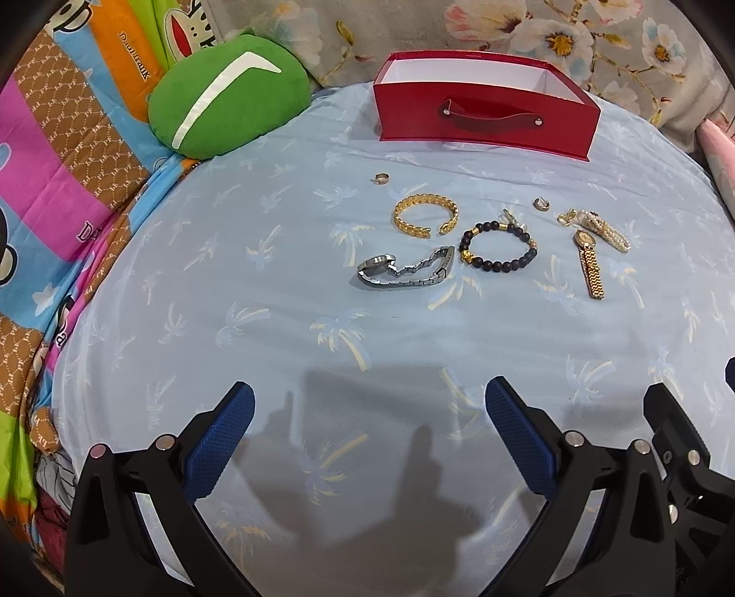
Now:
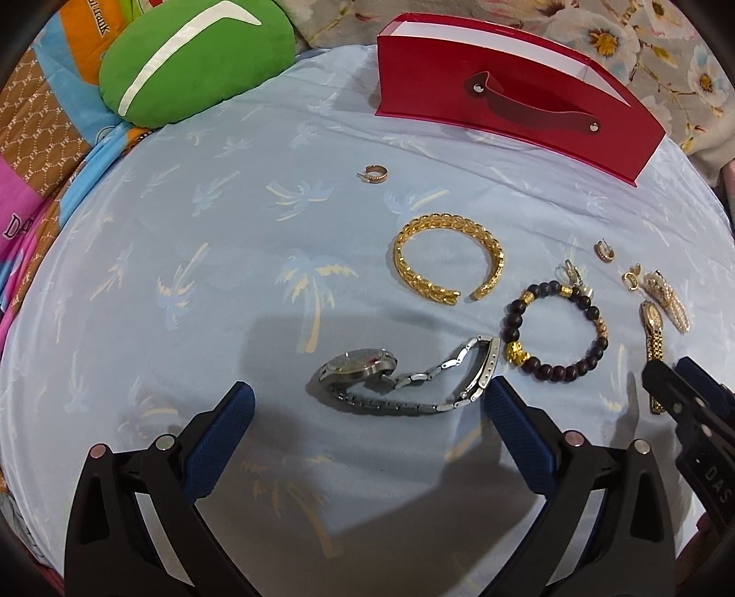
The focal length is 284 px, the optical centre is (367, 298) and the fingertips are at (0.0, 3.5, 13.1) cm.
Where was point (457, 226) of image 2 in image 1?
[431, 200]
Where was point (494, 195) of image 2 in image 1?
[458, 181]
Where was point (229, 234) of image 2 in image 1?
[294, 219]
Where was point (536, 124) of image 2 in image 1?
[493, 130]
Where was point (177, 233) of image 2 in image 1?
[253, 224]
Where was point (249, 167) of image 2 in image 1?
[297, 182]
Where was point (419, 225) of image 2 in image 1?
[408, 202]
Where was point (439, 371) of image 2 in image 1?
[421, 265]
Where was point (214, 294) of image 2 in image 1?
[289, 249]
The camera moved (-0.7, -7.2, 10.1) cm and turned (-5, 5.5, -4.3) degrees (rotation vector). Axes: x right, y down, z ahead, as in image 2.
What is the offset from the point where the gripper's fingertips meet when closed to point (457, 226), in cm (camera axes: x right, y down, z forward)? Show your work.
In image 1: (431, 200)
Lens distortion: too large to triangulate
Estimated depth ≈ 15.9 cm
Right of the camera ≈ 5.3 cm
Down from the camera ≈ -4.3 cm
From the fingertips = (right, down, depth) − fingertips = (5.3, -4.3, 15.9) − (0.0, 3.5, 13.1) = (5.3, -7.8, 2.8) cm
Between the fingers? no
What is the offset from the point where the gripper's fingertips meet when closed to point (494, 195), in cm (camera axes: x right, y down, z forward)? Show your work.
In image 1: (458, 181)
Lens distortion: large, but it has little effect on this depth
Without the rotation = (458, 181) rotated by (5, -5.5, 4.3) degrees = (441, 161)
Disparity in x = 441 − 494 = -53 px
Pixels from centre = 441 − 367 = 74 px
Depth = (focal length × move right − pixels from centre × move ahead) / disparity = (284 × (-0.7) − 74 × 10.1) / (-53) = (-198.8 − 747.4) / (-53) = -946.2 / (-53) = 17.9 cm
Right of the camera ≈ 9.2 cm
Down from the camera ≈ -7.3 cm
From the fingertips = (right, down, depth) − fingertips = (9.2, -7.3, 17.9) − (0.0, 3.5, 13.1) = (9.2, -10.8, 4.8) cm
Between the fingers? no
